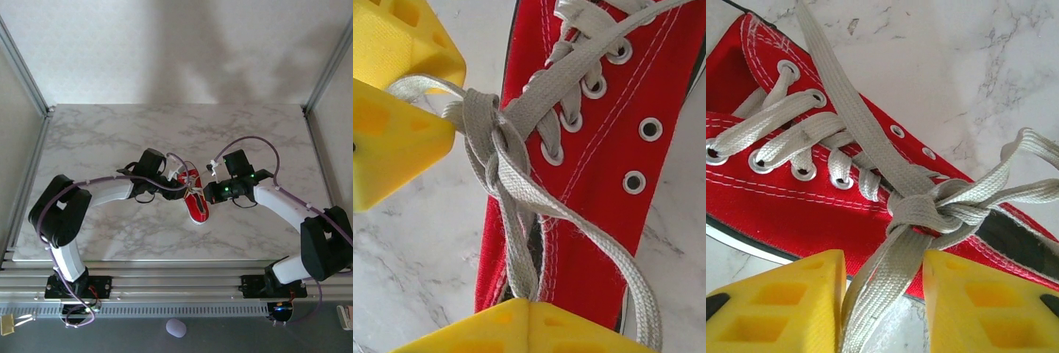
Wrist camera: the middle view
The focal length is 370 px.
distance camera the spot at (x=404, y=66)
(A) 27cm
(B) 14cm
(B)
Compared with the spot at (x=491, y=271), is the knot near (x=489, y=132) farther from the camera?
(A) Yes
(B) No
(B)
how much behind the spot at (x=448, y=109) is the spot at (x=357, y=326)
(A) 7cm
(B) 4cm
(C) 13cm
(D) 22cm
(C)
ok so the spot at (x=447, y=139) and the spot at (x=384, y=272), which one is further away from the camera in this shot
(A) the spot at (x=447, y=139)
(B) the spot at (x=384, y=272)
(B)
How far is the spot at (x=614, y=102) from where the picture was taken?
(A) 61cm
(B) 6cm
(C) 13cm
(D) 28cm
(C)
